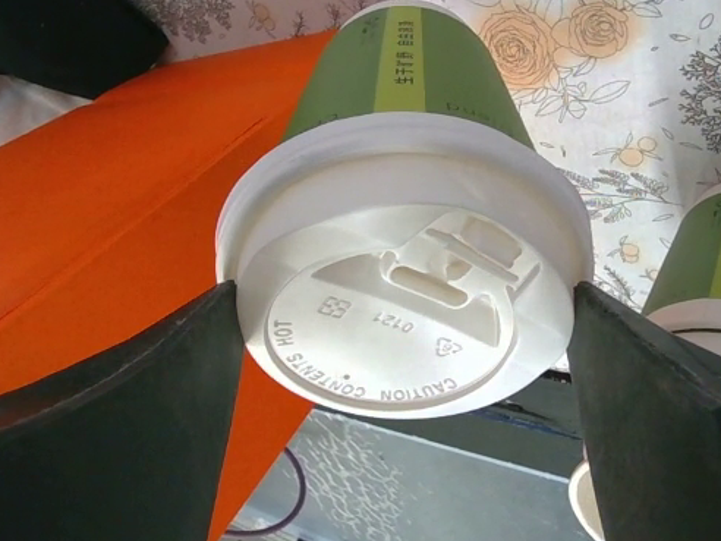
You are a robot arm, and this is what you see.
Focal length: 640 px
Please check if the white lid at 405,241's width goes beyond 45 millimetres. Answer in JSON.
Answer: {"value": true}
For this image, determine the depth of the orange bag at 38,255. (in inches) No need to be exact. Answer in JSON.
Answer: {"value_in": 8}
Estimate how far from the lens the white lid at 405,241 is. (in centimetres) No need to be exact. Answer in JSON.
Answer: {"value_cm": 12}
